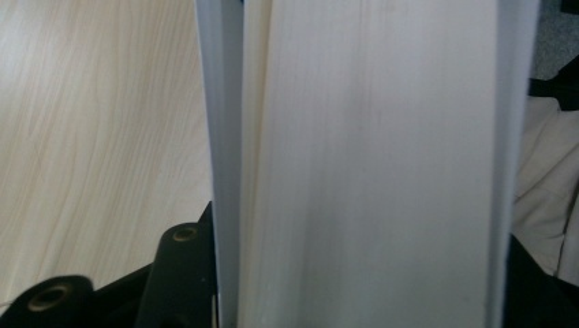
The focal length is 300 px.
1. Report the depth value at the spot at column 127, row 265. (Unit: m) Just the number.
0.279
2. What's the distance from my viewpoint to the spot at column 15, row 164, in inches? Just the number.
11.6
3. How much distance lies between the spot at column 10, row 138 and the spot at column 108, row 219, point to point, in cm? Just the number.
13.6
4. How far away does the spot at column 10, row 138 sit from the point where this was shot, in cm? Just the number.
30.0
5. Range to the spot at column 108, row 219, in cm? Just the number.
28.5
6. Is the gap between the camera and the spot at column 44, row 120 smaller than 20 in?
yes
